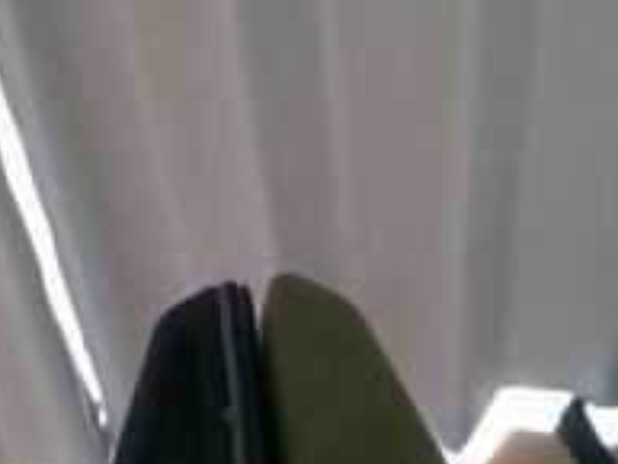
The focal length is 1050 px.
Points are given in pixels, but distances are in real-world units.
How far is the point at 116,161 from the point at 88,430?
0.33 m

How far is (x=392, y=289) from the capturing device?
110.0cm

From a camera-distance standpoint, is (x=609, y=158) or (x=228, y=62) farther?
(x=609, y=158)

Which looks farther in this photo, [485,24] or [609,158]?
[609,158]

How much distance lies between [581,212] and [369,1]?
346mm

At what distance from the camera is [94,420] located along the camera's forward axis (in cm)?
108.5

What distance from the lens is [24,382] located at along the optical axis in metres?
1.03

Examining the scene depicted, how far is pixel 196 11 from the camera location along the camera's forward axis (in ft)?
2.72

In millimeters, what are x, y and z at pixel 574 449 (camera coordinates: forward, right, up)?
(1264, 310, -259)

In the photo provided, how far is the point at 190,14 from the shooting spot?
83.4 centimetres

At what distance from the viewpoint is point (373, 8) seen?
89.3cm

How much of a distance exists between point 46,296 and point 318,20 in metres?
0.35

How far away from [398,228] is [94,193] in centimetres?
30.4

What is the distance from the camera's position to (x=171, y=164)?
94.4 cm

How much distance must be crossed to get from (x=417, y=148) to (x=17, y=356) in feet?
1.41

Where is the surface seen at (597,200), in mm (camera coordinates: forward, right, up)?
(1086, 278, 28)

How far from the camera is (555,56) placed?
0.97 m

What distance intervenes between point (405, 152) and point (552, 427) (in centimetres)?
48.6

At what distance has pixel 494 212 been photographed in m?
1.05

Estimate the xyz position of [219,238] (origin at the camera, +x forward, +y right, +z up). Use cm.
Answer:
(99.3, -8.8, -0.6)
